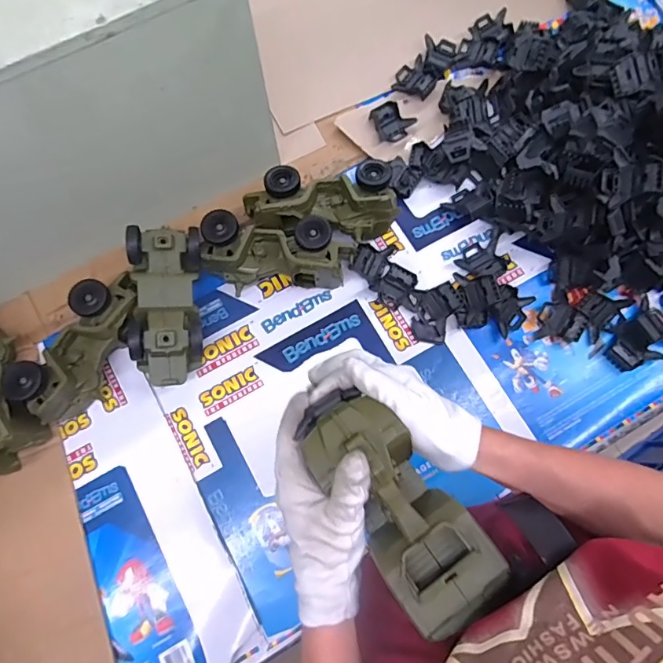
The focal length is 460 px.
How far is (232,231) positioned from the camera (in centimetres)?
55.9

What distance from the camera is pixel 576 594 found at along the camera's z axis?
0.835 feet

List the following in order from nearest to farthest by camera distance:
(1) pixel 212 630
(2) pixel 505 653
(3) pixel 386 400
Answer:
(2) pixel 505 653
(3) pixel 386 400
(1) pixel 212 630

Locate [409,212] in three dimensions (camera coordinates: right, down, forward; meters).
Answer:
(0.107, -0.163, 0.633)

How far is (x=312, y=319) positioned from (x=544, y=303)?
0.296 metres

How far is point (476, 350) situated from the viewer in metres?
0.587

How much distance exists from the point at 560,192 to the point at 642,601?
1.539 feet

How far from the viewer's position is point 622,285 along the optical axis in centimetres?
59.3

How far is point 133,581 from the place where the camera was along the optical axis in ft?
1.733

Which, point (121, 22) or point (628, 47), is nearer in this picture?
point (121, 22)

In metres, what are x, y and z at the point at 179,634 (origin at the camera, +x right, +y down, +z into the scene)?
(-0.169, 0.337, 0.515)

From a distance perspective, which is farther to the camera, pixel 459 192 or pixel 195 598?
pixel 459 192

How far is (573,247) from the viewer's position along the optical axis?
0.571 metres

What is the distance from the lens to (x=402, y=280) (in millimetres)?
594

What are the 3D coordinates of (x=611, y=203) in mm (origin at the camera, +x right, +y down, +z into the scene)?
(309, -142, 510)

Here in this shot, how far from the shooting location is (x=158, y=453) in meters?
0.565

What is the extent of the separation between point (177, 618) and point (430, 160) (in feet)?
2.117

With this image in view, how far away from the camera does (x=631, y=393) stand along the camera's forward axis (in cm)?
56.8

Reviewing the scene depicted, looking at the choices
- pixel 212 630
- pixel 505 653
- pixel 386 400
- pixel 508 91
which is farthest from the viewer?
pixel 508 91

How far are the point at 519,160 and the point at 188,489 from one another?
56.8 cm

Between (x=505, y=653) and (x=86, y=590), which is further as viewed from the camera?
(x=86, y=590)

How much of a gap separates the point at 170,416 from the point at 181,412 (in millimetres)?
13

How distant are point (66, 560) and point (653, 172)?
30.44 inches
